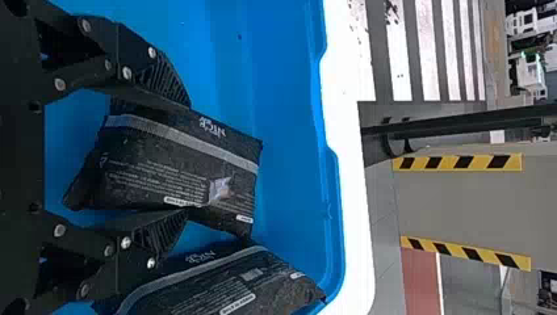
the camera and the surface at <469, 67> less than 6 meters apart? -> Yes.
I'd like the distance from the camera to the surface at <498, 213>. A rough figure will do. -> 1.8 meters.
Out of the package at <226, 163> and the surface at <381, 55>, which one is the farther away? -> The surface at <381, 55>.
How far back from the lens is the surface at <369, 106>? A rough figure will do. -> 2.0 meters.
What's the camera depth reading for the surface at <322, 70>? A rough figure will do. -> 0.4 meters.
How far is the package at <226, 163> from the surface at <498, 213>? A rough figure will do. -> 2.1 meters.
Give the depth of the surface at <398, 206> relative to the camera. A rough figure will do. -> 2.2 meters.
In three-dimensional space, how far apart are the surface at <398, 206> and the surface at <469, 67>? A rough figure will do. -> 3.2 meters.
